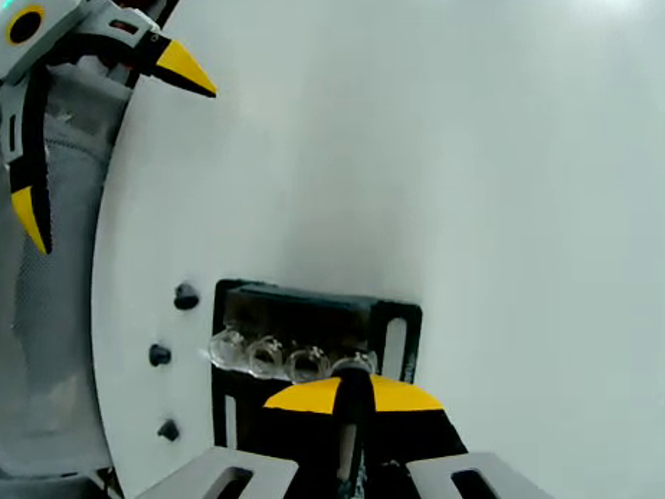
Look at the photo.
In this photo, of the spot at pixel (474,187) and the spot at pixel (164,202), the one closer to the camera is the spot at pixel (474,187).
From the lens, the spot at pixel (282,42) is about 21.7 cm away.
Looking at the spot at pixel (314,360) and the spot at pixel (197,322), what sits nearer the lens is the spot at pixel (314,360).
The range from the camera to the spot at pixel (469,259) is 18.1 cm.
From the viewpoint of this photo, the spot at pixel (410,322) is 17.9 cm away.
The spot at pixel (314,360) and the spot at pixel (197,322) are 11.3 cm apart.
